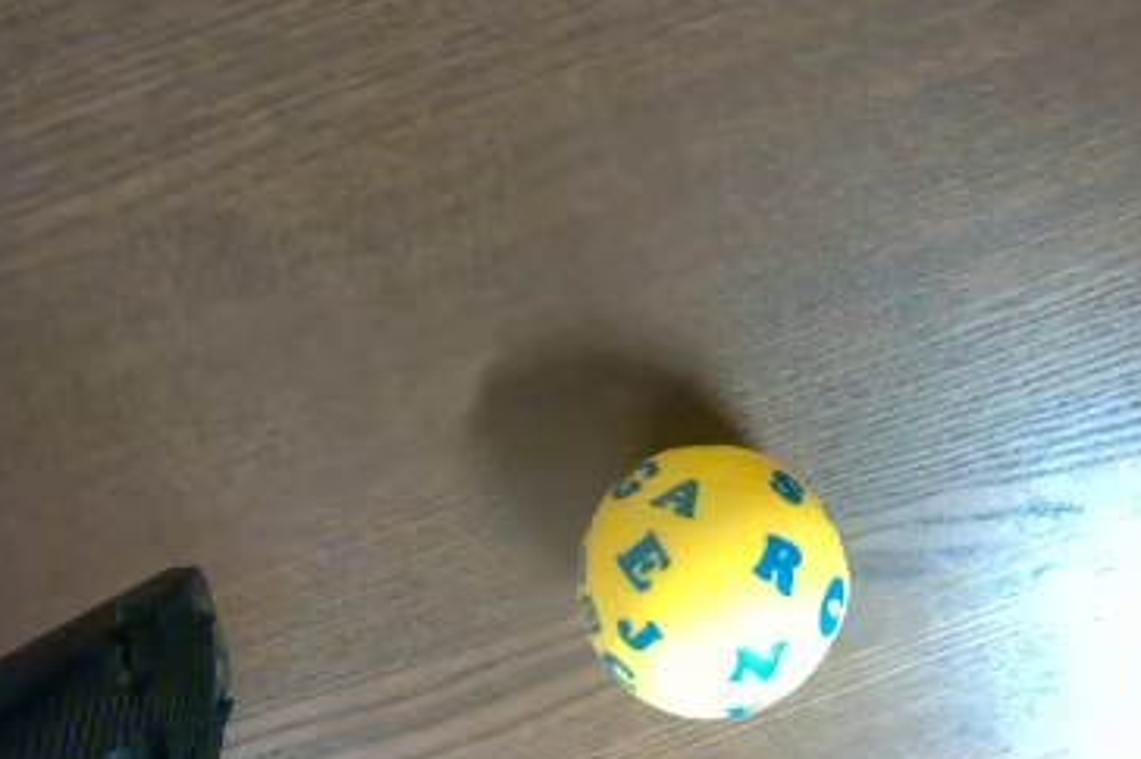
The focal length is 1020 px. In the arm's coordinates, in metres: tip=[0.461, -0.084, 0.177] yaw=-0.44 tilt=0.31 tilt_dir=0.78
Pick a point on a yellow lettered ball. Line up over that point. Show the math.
Yellow lettered ball: pixel (713, 572)
Spot straight below the gripper: (638, 292)
Offset right in the picture ≈ 0.014 m
Offset up in the picture ≈ -0.053 m
Picture right, in the arm's axes = (cos(yaw), sin(yaw)) = (cos(-0.44), sin(-0.44)) = (0.905, -0.426)
Picture up, in the arm's axes = (-sin(yaw), cos(yaw)) = (0.426, 0.905)
Move = offset right × picture right + offset up × picture up = 0.014 × (0.905, -0.426) + (-0.053) × (0.426, 0.905) = (-0.010, -0.054) m
Target = tip + move = (0.461, -0.084) + (-0.010, -0.054) = (0.451, -0.138) m
Distance to move = √((-0.010)² + (-0.054)²) = 0.055 m
Lined up before moving (within 0.02 m)? 0.055 ≥ 0.02, so no
